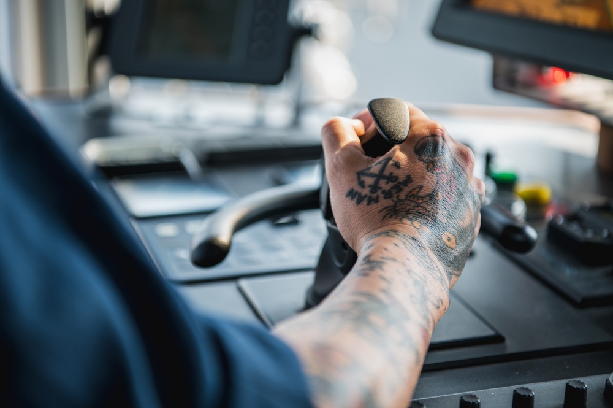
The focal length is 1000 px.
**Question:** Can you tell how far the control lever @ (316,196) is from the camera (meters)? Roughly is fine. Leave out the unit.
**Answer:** 0.72

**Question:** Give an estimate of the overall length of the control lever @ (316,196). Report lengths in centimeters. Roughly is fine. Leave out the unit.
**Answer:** 22

